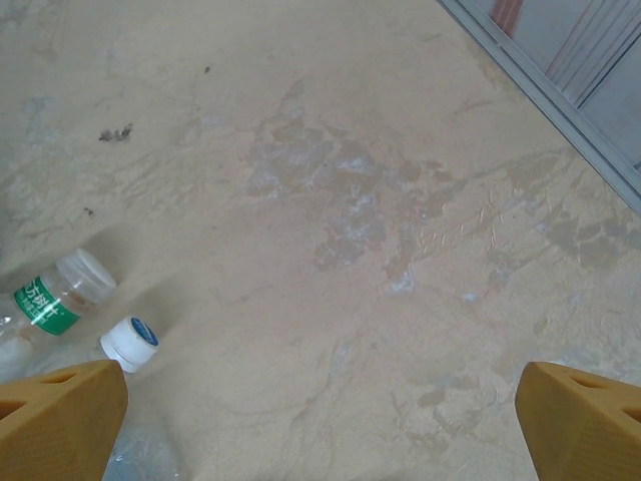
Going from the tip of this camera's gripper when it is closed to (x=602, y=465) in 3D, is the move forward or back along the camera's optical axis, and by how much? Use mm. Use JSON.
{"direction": "back", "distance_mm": 27}

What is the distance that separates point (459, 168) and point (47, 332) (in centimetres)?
31.7

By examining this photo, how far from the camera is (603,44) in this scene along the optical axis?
0.317 m

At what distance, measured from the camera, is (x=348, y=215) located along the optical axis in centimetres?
30.3

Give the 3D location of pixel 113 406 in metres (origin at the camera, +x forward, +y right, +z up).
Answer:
(0.090, -0.047, -0.039)

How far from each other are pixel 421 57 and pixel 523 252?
189 mm

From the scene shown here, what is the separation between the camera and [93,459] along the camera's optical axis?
0.083m

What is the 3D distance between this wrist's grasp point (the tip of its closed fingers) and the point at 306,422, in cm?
18.7

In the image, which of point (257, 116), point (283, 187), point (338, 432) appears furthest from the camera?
point (257, 116)

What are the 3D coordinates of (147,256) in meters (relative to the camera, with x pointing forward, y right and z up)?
(0.307, -0.133, -0.014)

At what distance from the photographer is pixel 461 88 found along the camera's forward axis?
0.332m

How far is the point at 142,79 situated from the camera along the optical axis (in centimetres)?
36.5

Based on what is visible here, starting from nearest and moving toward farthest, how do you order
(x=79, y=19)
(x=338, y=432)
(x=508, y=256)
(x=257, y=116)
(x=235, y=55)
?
(x=338, y=432) → (x=508, y=256) → (x=257, y=116) → (x=235, y=55) → (x=79, y=19)

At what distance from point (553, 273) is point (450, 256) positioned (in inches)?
2.82

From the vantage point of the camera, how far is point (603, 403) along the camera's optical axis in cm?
7.0

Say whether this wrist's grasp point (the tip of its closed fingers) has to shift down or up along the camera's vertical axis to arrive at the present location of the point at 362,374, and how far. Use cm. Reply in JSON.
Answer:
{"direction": "down", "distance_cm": 5.8}

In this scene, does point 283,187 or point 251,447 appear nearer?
point 251,447

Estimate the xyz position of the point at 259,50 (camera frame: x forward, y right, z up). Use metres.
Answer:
(0.364, -0.054, 0.174)

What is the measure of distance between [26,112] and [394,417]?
1.350ft

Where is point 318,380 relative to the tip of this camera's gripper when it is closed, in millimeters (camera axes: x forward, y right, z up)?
(173, 0, -62)

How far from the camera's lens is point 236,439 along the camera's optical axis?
259mm

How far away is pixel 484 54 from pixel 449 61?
0.031 meters

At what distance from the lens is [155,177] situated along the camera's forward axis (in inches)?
12.96

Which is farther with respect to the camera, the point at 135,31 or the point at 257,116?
the point at 135,31

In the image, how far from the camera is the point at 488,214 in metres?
0.294

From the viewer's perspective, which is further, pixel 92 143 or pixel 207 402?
pixel 92 143

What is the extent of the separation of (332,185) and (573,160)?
18.7 centimetres
